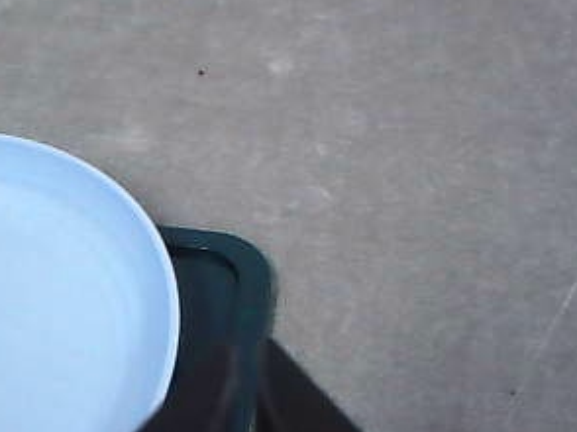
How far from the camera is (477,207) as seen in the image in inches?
15.14

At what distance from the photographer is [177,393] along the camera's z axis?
106 mm

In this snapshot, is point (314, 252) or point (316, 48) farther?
point (316, 48)

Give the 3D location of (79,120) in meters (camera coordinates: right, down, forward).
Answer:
(-0.097, -0.044, 0.407)

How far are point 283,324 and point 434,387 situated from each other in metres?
0.06

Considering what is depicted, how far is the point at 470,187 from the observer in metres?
0.39

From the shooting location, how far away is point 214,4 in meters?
0.48

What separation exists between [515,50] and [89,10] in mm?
226

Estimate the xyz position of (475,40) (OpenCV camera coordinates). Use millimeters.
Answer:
(99, -93, 468)

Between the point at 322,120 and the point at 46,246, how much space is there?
5.77 inches

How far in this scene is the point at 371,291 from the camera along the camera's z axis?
0.35 meters

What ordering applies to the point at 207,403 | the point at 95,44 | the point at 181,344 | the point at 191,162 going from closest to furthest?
the point at 207,403 → the point at 181,344 → the point at 191,162 → the point at 95,44

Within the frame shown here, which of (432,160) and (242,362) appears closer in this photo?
(242,362)

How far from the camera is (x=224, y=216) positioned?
1.219 feet

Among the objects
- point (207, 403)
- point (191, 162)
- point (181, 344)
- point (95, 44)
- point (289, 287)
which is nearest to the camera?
point (207, 403)

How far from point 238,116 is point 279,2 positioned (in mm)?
100

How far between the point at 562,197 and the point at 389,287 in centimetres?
9.5

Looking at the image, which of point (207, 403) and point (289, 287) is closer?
point (207, 403)

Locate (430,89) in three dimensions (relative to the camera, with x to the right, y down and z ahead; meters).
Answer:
(0.070, -0.063, 0.438)

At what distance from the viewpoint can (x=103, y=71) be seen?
0.43m

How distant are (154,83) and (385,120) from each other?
0.11m

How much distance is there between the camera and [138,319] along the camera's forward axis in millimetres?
309

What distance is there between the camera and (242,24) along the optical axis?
0.47 meters
